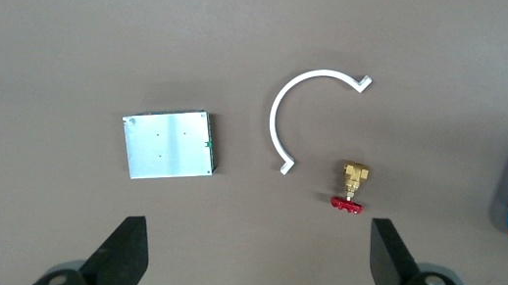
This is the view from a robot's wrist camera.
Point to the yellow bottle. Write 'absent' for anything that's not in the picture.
absent
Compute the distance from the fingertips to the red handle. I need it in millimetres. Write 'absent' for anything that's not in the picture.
437 millimeters
